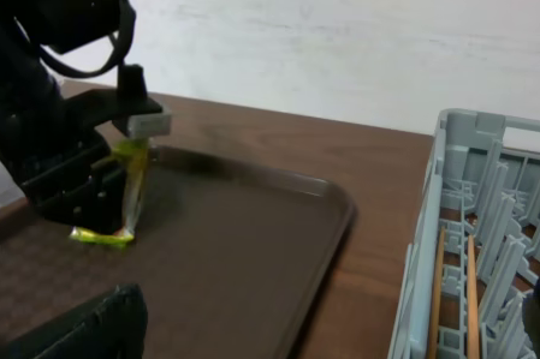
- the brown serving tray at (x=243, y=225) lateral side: Left
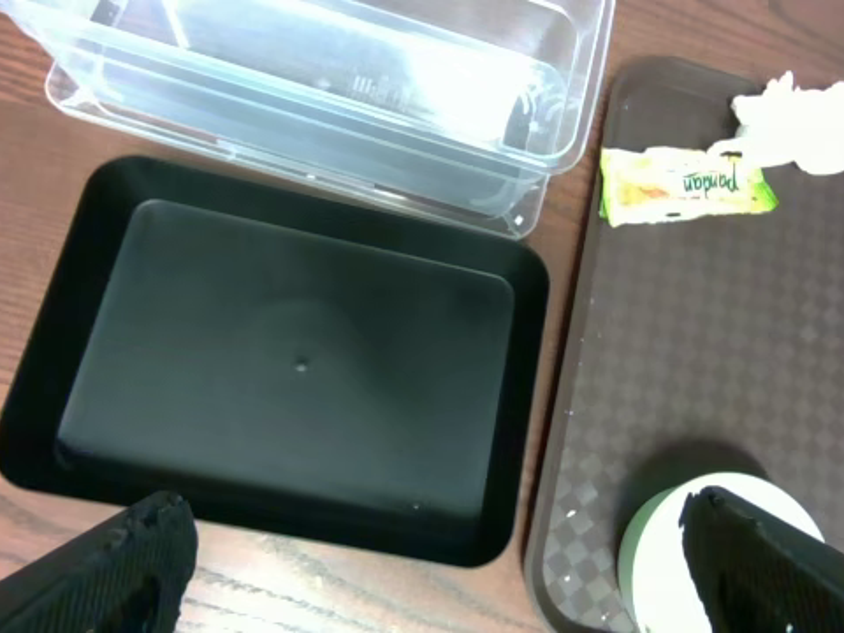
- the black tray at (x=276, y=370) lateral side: Left
